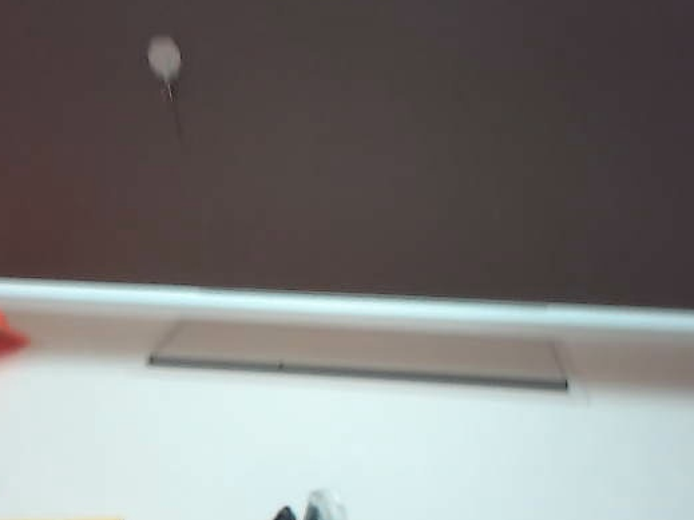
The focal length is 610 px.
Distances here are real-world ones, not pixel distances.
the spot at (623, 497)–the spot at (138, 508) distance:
310 mm
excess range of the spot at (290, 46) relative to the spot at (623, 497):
177 mm
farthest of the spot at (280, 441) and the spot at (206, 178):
the spot at (206, 178)
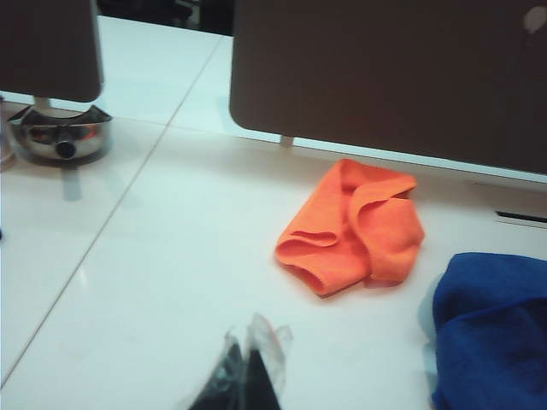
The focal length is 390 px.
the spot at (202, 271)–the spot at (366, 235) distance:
189 mm
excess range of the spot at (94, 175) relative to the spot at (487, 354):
188 mm
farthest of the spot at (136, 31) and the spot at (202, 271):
the spot at (136, 31)
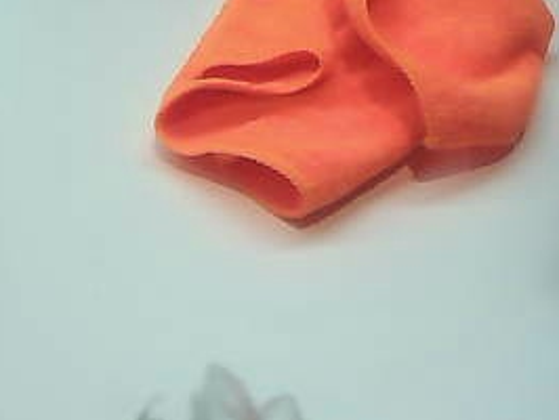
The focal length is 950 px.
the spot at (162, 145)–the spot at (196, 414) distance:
129 mm
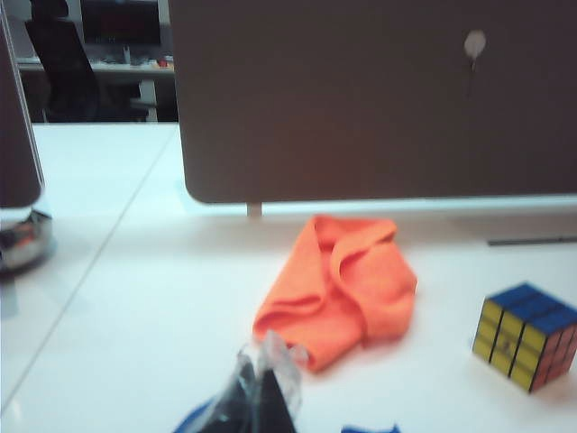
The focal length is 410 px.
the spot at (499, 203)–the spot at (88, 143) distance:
945 mm
